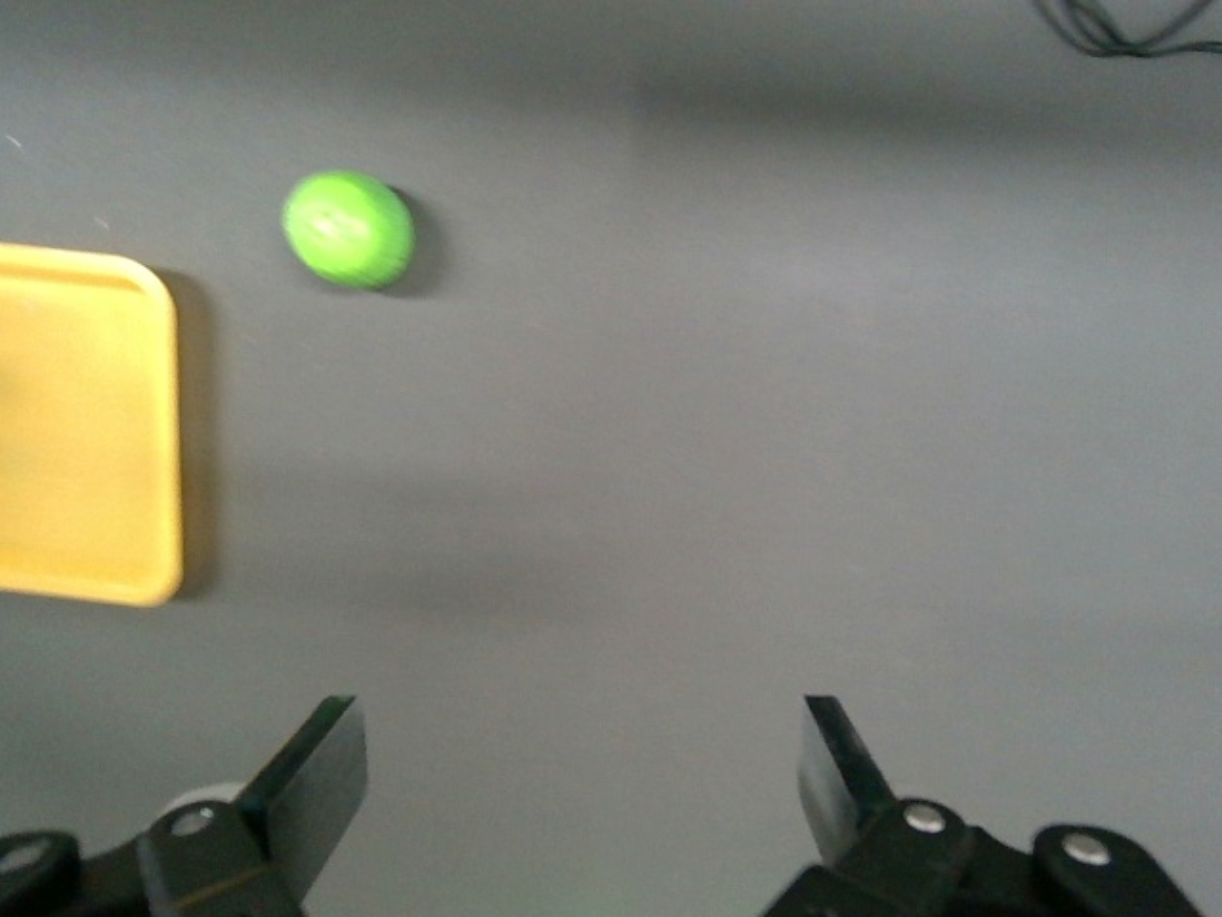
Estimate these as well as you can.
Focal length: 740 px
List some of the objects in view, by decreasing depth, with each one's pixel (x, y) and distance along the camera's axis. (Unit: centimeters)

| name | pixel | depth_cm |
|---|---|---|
| yellow plastic tray | [90, 501] | 58.9 |
| green ball | [350, 228] | 47.8 |

